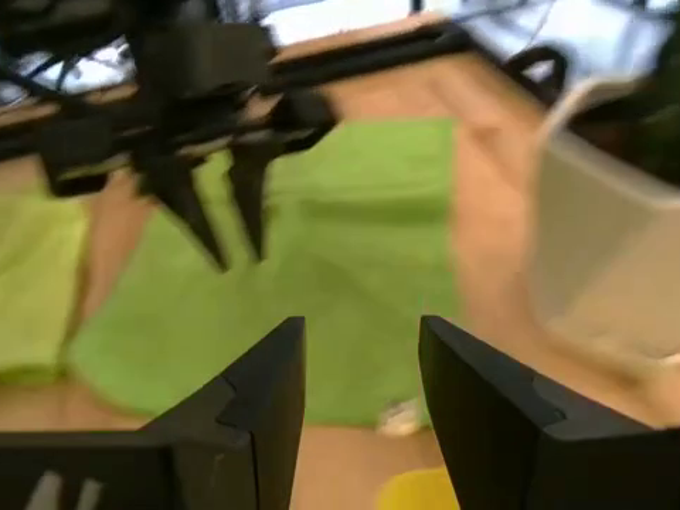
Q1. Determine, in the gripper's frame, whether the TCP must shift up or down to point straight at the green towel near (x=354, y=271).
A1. Down.

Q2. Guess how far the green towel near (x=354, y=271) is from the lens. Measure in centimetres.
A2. 34.3 centimeters.

